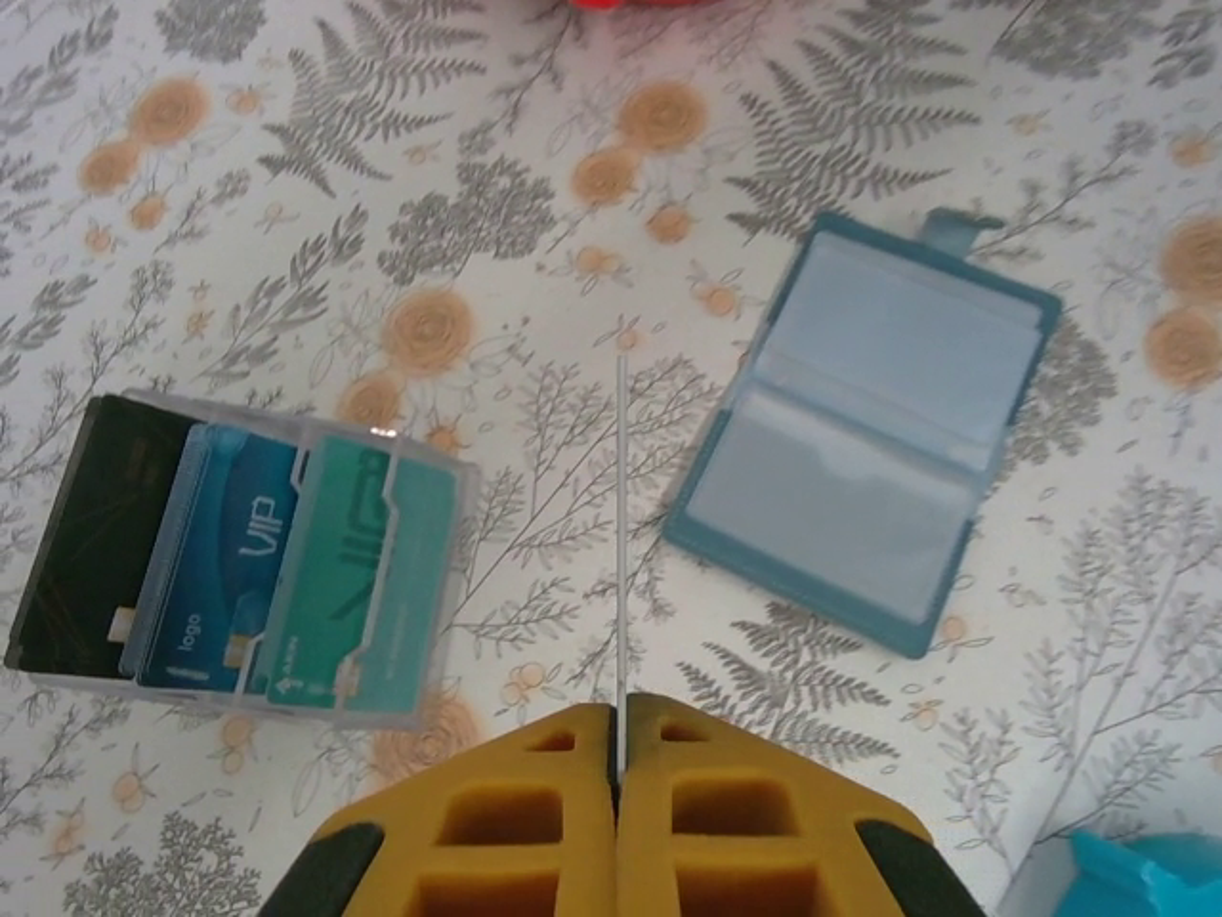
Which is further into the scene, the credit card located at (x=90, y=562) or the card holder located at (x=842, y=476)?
Farther: the card holder

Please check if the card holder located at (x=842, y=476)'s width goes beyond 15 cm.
nope

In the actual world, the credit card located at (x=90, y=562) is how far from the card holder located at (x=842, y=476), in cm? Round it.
I get 27 cm.

